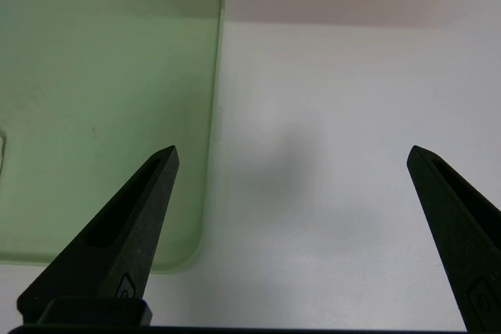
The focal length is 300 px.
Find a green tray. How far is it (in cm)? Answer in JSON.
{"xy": [91, 71], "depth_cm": 27.2}
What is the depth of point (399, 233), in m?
0.247
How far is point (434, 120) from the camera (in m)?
0.263
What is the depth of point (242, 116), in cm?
26.5
